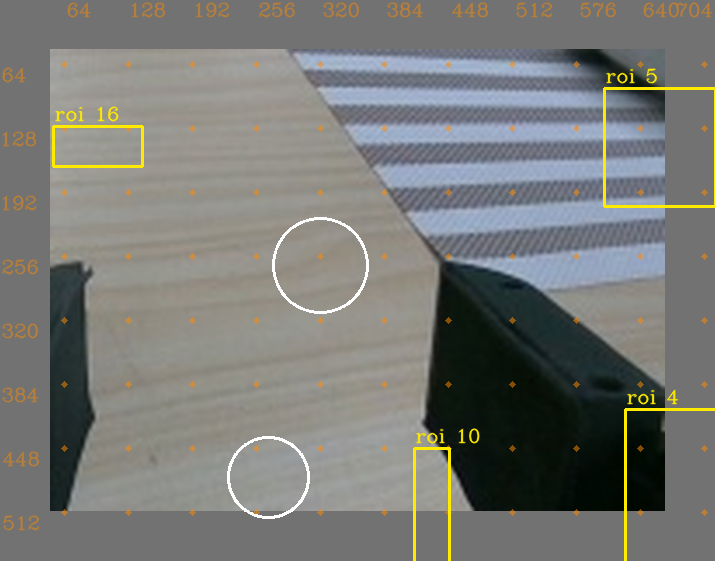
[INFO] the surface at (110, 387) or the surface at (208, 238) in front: the surface at (110, 387)
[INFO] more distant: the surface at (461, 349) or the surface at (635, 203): the surface at (635, 203)
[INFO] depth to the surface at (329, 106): 27.7 centimetres
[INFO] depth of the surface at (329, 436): 17.6 centimetres
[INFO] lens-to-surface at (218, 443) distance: 16.3 centimetres
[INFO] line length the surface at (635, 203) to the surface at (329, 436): 18.1 centimetres
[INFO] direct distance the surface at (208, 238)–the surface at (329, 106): 9.4 centimetres
